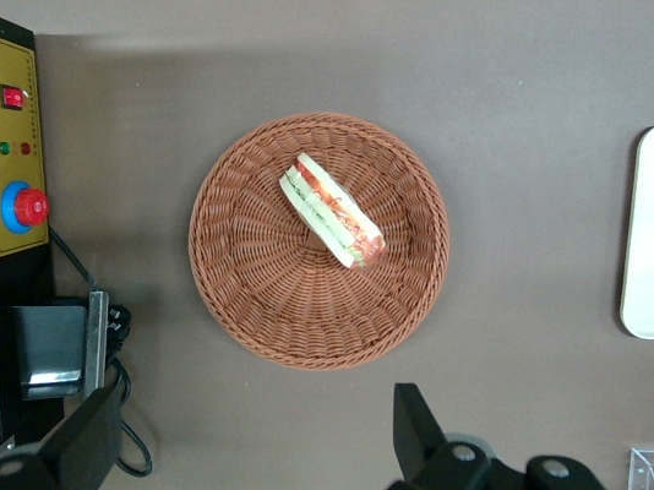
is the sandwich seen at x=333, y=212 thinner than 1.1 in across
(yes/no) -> no
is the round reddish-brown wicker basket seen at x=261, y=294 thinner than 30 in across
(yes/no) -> yes
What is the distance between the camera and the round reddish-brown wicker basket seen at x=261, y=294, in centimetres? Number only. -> 58.0
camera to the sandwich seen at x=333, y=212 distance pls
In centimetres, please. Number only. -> 49.0
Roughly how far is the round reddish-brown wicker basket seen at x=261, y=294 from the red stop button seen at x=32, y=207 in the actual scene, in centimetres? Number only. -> 27.2
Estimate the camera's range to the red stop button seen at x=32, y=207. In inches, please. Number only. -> 20.3
